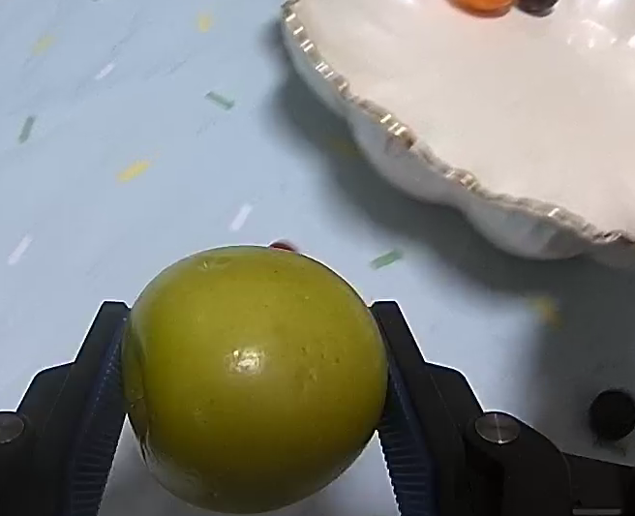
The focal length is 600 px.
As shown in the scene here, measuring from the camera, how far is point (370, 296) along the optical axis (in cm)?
23.7

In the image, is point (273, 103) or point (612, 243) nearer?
point (612, 243)

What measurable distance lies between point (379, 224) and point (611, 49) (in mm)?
201

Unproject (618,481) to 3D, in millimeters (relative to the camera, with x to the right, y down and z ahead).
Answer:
(43, 33, 74)

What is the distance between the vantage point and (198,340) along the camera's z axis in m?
0.084

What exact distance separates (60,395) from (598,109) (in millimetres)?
301

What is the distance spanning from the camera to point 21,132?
10.24 inches

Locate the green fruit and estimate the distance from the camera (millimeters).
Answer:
[256,379], 82 millimeters

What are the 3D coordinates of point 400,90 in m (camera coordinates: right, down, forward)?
(0.042, -0.082, 0.286)

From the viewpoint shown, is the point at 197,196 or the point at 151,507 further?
the point at 197,196

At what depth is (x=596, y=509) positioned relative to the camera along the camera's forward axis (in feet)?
0.228

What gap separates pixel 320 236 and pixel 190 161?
0.070 metres

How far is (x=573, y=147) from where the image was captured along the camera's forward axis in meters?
0.277

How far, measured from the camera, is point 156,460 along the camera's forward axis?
0.088 meters

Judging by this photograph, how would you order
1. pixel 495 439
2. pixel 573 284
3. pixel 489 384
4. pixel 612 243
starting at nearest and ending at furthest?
pixel 495 439, pixel 612 243, pixel 489 384, pixel 573 284

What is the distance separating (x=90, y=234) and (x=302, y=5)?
13.8 cm

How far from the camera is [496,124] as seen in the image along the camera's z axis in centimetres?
28.0

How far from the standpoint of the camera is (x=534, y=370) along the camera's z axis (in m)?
0.225
